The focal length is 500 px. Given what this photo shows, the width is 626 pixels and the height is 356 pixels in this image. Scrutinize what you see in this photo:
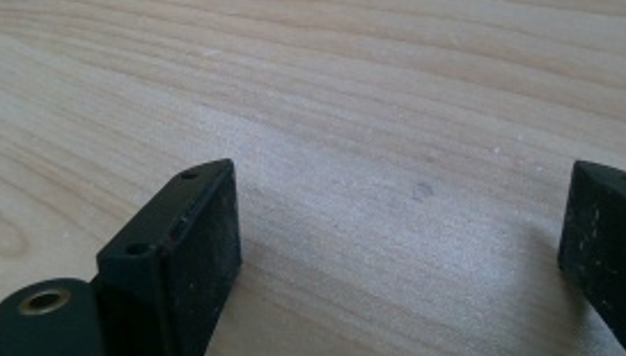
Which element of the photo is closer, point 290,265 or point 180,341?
point 180,341

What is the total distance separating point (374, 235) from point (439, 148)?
0.089 feet

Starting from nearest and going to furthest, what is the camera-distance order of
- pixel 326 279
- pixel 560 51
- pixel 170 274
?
pixel 170 274
pixel 326 279
pixel 560 51

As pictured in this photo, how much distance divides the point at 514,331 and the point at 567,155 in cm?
4.5

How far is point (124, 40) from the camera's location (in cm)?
14.0

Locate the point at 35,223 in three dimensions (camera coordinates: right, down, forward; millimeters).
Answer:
(-61, 10, 116)

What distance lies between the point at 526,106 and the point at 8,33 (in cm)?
14.1

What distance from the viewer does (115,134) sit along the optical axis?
126 millimetres

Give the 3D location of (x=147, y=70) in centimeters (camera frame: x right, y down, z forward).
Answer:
(-4.3, -2.8, 13.5)

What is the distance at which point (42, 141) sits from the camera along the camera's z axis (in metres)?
0.126

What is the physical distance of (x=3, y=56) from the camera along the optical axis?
141 millimetres

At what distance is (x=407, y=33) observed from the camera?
0.134m

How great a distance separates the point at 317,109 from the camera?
124 mm

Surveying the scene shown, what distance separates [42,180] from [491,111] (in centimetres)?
10.8

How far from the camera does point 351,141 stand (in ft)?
0.391

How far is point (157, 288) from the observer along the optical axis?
0.214 feet

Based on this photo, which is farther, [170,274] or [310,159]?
[310,159]

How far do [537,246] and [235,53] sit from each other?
3.53 inches

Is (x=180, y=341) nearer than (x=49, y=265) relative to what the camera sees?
Yes

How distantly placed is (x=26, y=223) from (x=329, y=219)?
0.067m

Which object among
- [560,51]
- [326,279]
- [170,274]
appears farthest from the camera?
[560,51]

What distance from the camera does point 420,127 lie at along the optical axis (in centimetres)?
11.9

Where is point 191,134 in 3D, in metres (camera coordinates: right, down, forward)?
(-0.029, -0.011, 0.124)
